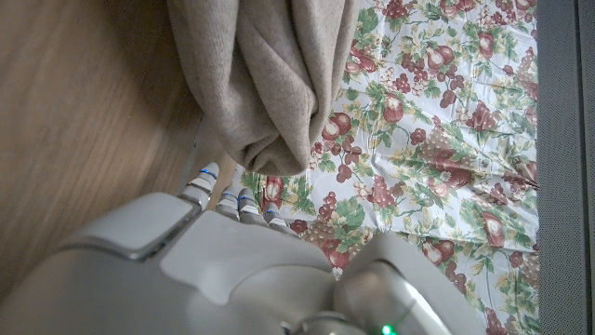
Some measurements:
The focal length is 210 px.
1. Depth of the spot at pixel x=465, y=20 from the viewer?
Around 68.5 centimeters.
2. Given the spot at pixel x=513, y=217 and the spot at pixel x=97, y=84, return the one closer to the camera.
The spot at pixel x=97, y=84.
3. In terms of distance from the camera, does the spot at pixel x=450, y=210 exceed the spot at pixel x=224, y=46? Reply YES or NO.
YES.
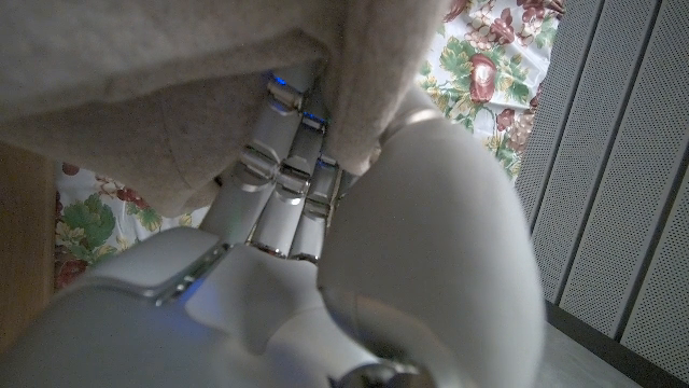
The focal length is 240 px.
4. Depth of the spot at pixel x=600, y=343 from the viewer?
Around 86.2 centimeters.
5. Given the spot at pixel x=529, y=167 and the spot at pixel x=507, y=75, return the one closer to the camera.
The spot at pixel x=507, y=75.
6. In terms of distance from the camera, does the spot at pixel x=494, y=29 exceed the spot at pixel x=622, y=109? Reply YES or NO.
NO.
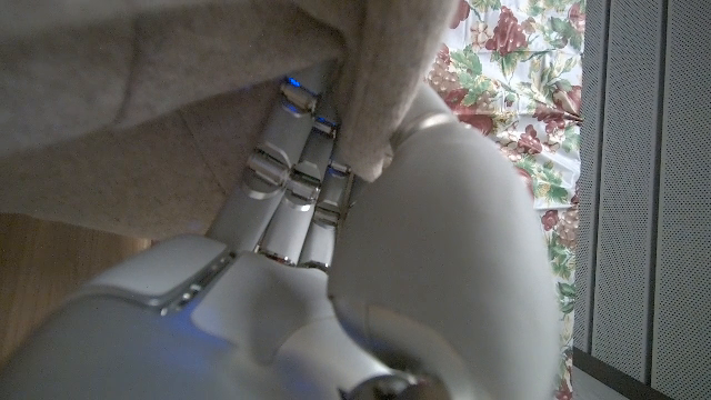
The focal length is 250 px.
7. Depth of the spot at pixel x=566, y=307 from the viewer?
Around 53.5 centimeters.
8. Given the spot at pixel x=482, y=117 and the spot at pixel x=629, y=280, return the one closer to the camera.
The spot at pixel x=482, y=117.
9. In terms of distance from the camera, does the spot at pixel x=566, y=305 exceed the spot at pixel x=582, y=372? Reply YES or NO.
NO.
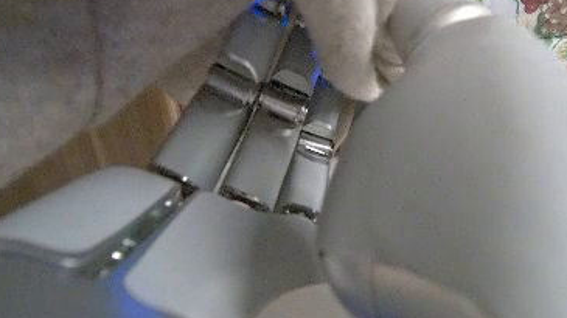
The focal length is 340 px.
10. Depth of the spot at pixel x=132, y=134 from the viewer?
Around 49.5 centimeters.
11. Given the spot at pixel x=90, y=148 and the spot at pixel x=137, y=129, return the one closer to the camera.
The spot at pixel x=90, y=148.
